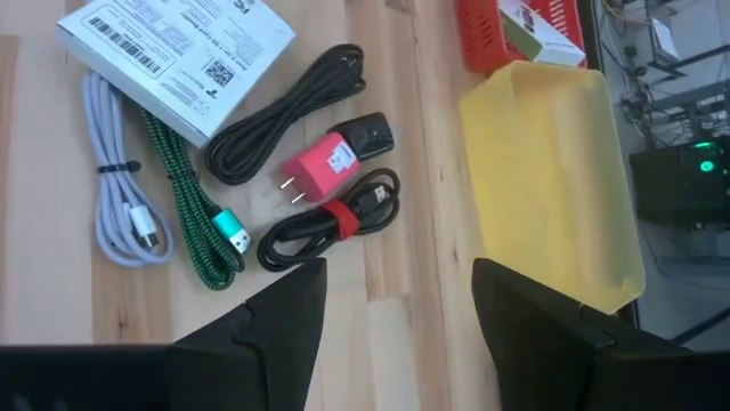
Is the white box near (177, 55) positioned to the left or right of the gripper in this frame? Reply in plain English. Answer: The white box near (177, 55)? left.
how far forward must the claw go to be level with the white box near (177, 55)
Reply in plain English. Answer: About 12.8 centimeters along the axis.
As viewed from the wrist camera, by how much is the white box near (177, 55) above or below the gripper's line? Reply in plain English. Answer: The white box near (177, 55) is 6.3 centimeters up.
